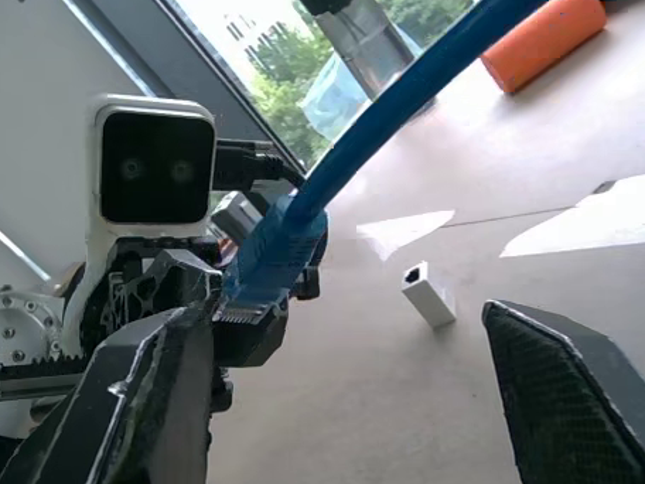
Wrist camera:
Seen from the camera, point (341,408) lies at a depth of 0.346 m.
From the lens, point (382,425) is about 0.313 m away.
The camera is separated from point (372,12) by 0.652 m.
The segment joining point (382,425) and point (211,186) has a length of 0.174 m.
